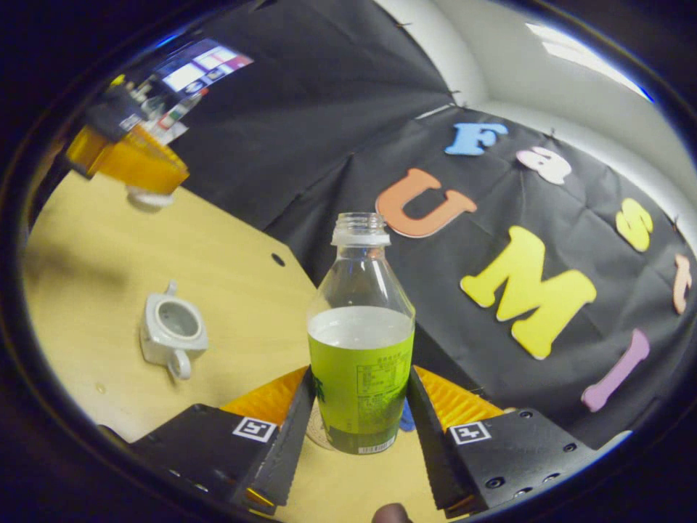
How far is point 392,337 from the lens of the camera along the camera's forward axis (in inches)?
4.08

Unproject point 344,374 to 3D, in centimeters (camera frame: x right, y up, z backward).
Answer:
(-0.3, -6.3, -10.3)

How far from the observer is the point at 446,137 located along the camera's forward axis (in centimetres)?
94.6

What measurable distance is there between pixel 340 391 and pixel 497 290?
0.596 metres

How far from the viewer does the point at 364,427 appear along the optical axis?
10.9 centimetres

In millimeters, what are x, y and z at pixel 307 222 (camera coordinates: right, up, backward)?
(-174, 186, -958)

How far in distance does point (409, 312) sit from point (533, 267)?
2.096 ft

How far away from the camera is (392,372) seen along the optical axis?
10.4 cm

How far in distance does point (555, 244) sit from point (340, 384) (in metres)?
0.777

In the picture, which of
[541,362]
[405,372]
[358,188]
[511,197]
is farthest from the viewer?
[358,188]

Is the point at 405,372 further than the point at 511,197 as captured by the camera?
No

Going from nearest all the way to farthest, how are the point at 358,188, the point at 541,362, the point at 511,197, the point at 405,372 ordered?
the point at 405,372, the point at 541,362, the point at 511,197, the point at 358,188

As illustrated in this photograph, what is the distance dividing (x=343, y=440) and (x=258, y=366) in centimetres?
23.9

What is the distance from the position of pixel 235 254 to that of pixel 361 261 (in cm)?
55.5

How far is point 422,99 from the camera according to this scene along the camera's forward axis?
101.7cm

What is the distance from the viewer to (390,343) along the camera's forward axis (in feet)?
0.336

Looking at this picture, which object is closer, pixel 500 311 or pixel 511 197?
pixel 500 311

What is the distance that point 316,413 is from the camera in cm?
21.2

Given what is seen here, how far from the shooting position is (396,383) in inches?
4.21

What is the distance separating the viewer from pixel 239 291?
45.5 centimetres

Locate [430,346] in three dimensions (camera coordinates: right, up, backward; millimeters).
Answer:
(213, -254, -549)

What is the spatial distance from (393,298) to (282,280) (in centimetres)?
60.6

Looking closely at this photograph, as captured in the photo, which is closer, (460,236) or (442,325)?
(442,325)
